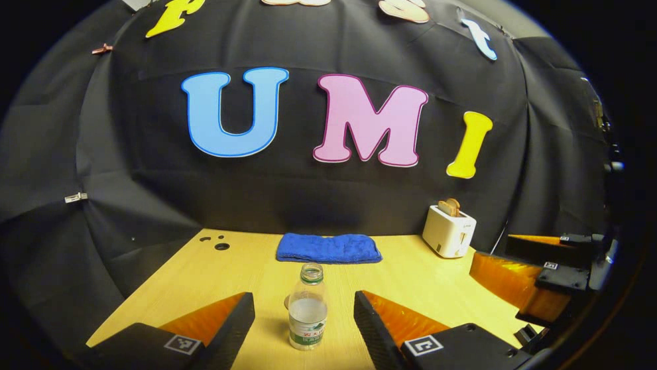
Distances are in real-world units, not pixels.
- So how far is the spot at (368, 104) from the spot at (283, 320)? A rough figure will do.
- Estimated: 646 millimeters.
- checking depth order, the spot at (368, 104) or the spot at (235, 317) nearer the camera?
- It looks like the spot at (235, 317) is nearer.
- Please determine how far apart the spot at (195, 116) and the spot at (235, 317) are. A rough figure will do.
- Straight line: 622 millimeters.
